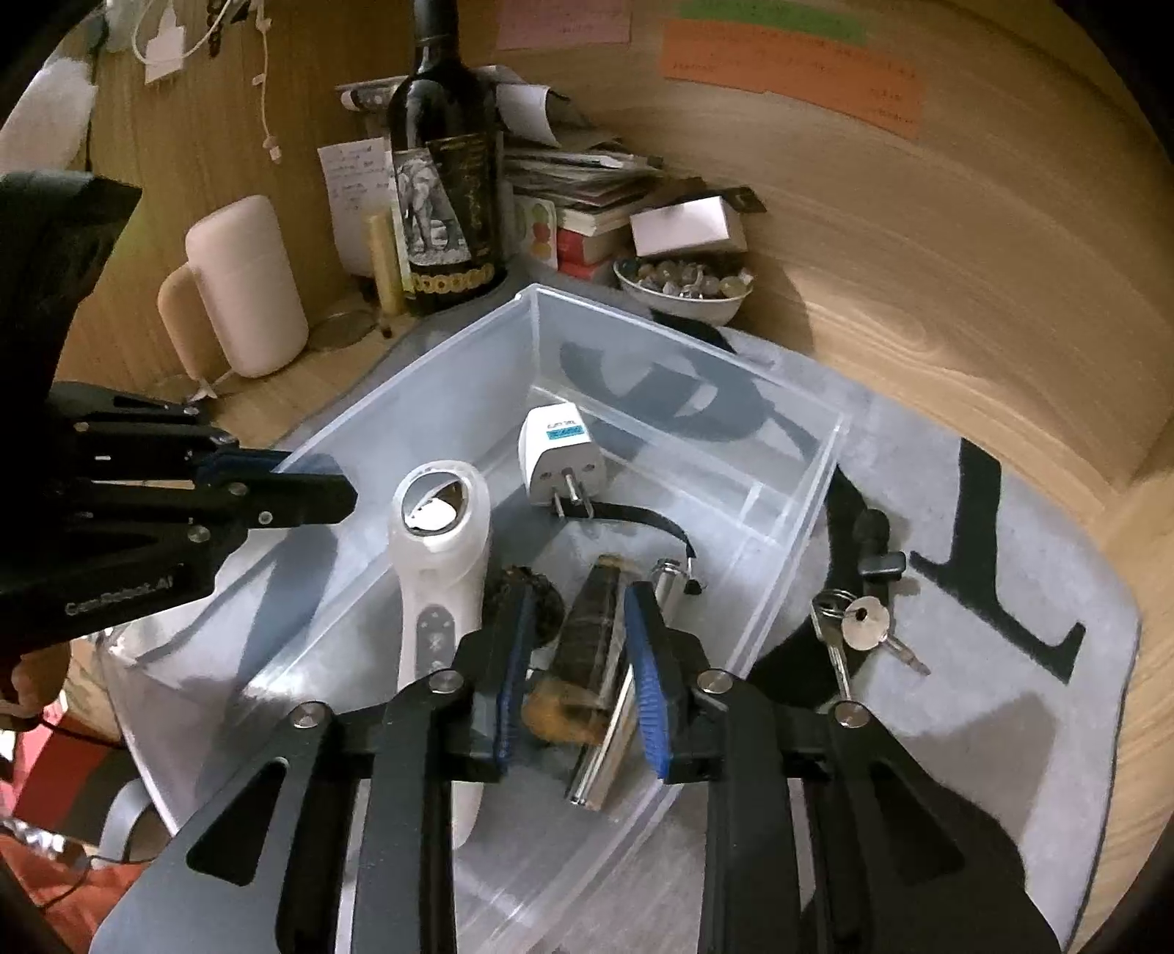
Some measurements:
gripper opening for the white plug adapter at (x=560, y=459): 4cm
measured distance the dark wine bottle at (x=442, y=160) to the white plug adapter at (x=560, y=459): 21cm
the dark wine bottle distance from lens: 22cm
